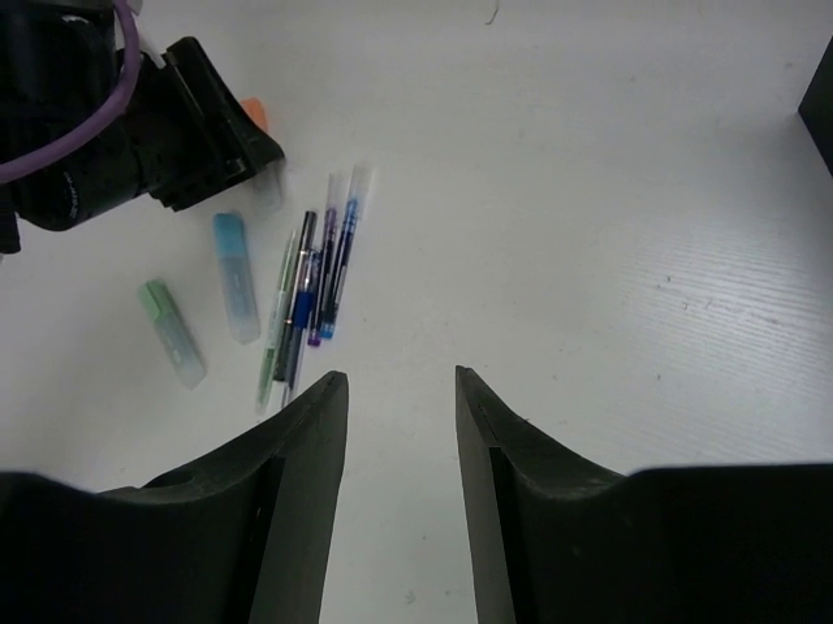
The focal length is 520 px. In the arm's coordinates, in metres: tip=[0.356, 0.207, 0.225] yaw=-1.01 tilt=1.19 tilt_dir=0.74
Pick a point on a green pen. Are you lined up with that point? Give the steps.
Green pen: at (288, 269)
Spot straight below the gripper: (541, 425)
Gap right in the image ≈ -0.196 m
Gap up in the image ≈ 0.133 m
Image right, in the arm's axes = (cos(yaw), sin(yaw)) = (cos(-1.01), sin(-1.01)) = (0.532, -0.847)
Image up, in the arm's axes = (-sin(yaw), cos(yaw)) = (0.847, 0.532)
Move = gap right × image right + gap up × image up = -0.196 × (0.532, -0.847) + 0.133 × (0.847, 0.532) = (0.008, 0.237) m
New position = tip + move = (0.356, 0.207) + (0.008, 0.237) = (0.364, 0.444) m
Length of the move = √(0.008² + 0.237²) = 0.237 m
Lined up (within 0.02 m)? 0.237 ≥ 0.02, so no
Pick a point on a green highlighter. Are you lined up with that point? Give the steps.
Green highlighter: at (154, 295)
Spot straight below the gripper: (541, 425)
Gap right in the image ≈ -0.343 m
Gap up in the image ≈ 0.129 m
Image right, in the arm's axes = (cos(yaw), sin(yaw)) = (cos(-1.01), sin(-1.01)) = (0.532, -0.847)
Image up, in the arm's axes = (-sin(yaw), cos(yaw)) = (0.847, 0.532)
Move = gap right × image right + gap up × image up = -0.343 × (0.532, -0.847) + 0.129 × (0.847, 0.532) = (-0.073, 0.359) m
New position = tip + move = (0.356, 0.207) + (-0.073, 0.359) = (0.283, 0.566) m
Length of the move = √((-0.073)² + 0.359²) = 0.366 m
Lined up (within 0.02 m)? 0.366 ≥ 0.02, so no
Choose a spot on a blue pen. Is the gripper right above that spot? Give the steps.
Blue pen: at (359, 182)
Spot straight below the gripper: (541, 425)
Gap right in the image ≈ -0.128 m
Gap up in the image ≈ 0.195 m
Image right, in the arm's axes = (cos(yaw), sin(yaw)) = (cos(-1.01), sin(-1.01)) = (0.532, -0.847)
Image up, in the arm's axes = (-sin(yaw), cos(yaw)) = (0.847, 0.532)
Move = gap right × image right + gap up × image up = -0.128 × (0.532, -0.847) + 0.195 × (0.847, 0.532) = (0.097, 0.212) m
New position = tip + move = (0.356, 0.207) + (0.097, 0.212) = (0.453, 0.419) m
Length of the move = √(0.097² + 0.212²) = 0.233 m
Lined up (within 0.02 m)? 0.233 ≥ 0.02, so no
